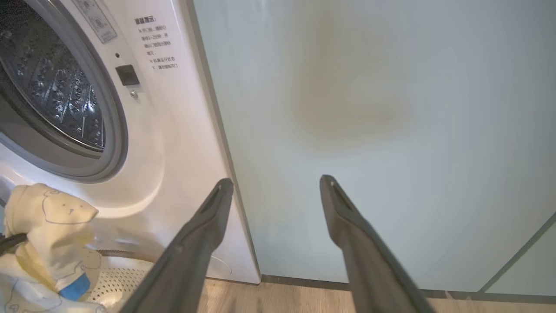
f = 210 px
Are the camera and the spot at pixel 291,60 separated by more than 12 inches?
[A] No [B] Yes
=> [A] No
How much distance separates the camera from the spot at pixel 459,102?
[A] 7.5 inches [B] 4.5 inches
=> [A] 7.5 inches
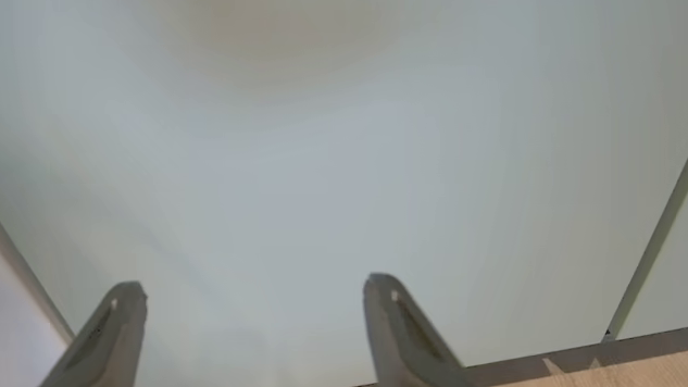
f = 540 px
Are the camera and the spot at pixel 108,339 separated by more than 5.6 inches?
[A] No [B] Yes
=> [A] No
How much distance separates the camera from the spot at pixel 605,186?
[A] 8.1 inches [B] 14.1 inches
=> [B] 14.1 inches
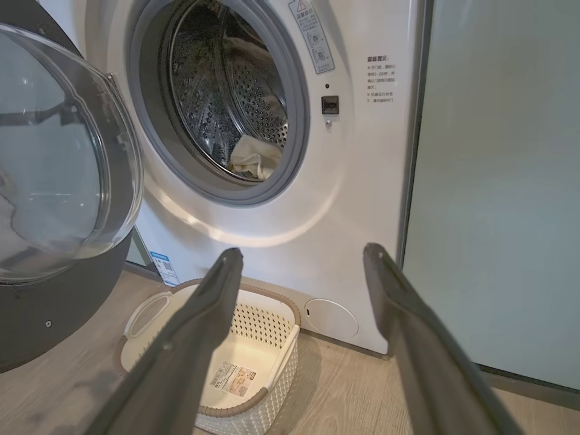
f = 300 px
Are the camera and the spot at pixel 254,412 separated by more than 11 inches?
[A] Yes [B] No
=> [A] Yes
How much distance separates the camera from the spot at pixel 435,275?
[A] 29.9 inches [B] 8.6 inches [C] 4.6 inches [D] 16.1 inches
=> [D] 16.1 inches
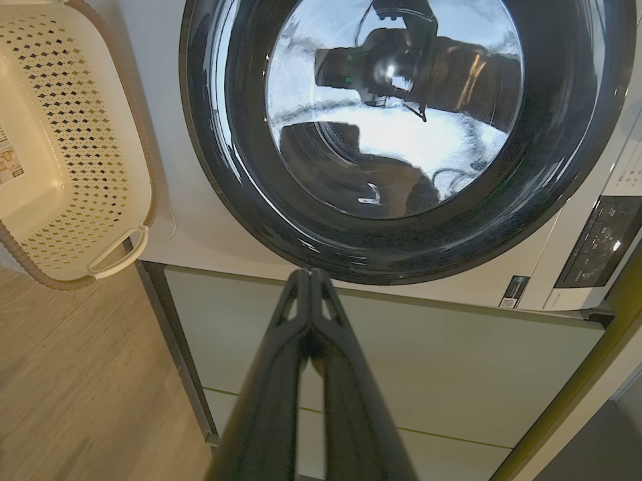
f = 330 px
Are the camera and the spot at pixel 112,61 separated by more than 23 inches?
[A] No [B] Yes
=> [A] No
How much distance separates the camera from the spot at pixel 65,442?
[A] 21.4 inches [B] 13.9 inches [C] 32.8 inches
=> [A] 21.4 inches
